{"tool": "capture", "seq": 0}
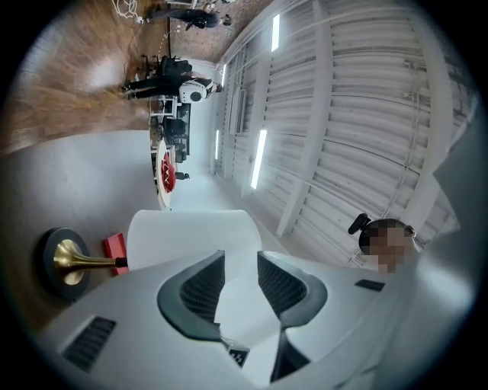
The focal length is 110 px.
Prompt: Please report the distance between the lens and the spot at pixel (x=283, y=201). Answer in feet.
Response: 8.9

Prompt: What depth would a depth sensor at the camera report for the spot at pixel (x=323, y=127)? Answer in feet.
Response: 5.0

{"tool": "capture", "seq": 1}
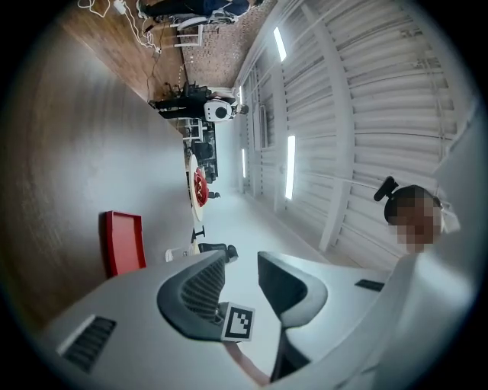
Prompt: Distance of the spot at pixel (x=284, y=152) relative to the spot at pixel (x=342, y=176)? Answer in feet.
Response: 6.2

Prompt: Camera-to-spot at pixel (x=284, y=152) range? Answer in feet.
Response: 10.0

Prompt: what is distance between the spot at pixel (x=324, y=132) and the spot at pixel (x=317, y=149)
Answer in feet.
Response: 1.3

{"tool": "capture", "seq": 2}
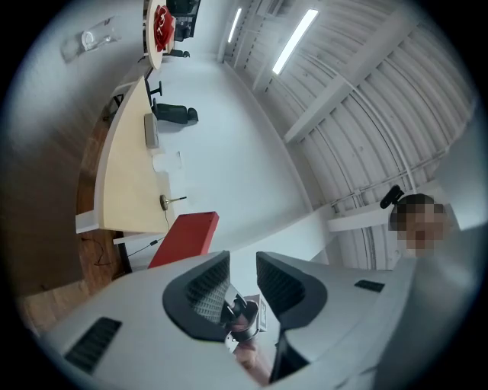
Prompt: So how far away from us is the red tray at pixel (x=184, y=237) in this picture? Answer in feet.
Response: 0.6

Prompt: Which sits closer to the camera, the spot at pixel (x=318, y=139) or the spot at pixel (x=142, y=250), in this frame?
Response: spot at pixel (x=142, y=250)

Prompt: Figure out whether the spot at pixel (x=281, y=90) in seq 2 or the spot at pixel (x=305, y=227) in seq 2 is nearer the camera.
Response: spot at pixel (x=305, y=227) in seq 2

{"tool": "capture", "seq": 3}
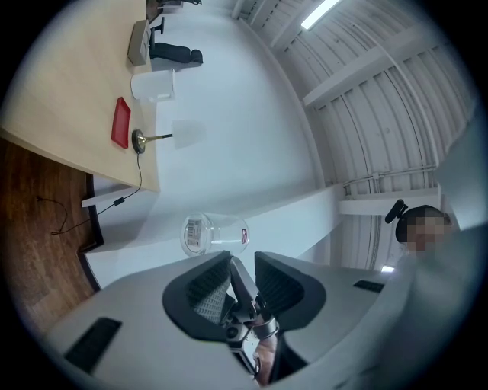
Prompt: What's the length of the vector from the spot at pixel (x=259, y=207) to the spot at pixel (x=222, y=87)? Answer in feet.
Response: 5.1

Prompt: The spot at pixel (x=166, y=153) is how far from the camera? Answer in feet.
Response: 2.9

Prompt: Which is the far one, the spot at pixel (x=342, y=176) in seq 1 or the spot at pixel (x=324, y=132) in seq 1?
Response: spot at pixel (x=324, y=132) in seq 1

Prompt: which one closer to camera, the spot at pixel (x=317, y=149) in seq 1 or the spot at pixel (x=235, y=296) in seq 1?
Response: spot at pixel (x=235, y=296) in seq 1

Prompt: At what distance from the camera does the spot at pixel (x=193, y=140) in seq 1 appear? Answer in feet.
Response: 14.6

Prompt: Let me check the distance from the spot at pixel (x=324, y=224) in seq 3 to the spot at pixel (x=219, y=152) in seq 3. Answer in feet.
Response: 4.8

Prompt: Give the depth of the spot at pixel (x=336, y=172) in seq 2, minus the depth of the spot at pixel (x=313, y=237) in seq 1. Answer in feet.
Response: -2.2

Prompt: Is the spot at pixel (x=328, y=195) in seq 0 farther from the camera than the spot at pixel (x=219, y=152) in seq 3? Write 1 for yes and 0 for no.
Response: 1

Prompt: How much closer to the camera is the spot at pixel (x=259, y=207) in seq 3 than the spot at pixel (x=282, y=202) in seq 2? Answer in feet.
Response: 1.9

